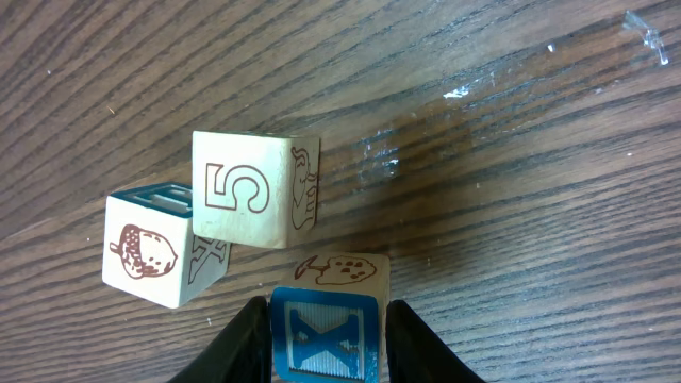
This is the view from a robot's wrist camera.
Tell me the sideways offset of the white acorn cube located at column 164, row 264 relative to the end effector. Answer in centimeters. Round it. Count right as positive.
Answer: -5
